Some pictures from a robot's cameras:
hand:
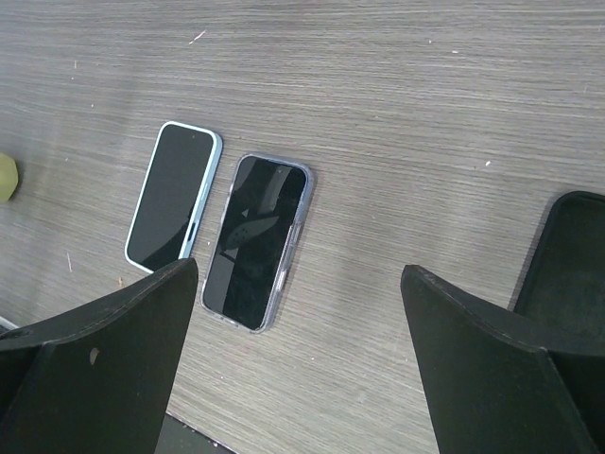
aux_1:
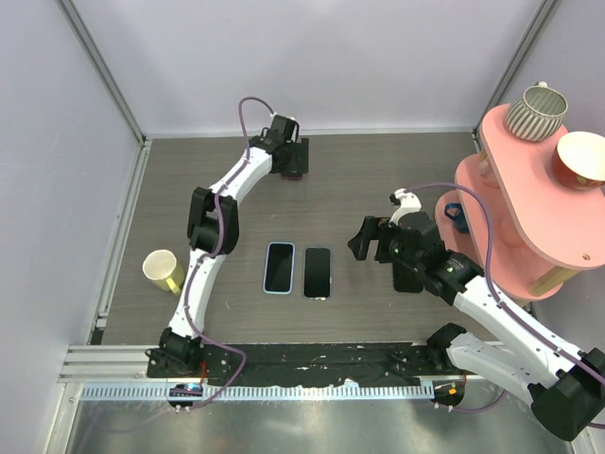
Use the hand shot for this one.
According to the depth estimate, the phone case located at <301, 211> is 0.310 m from the camera.
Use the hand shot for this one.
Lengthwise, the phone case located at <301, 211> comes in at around 0.150 m.
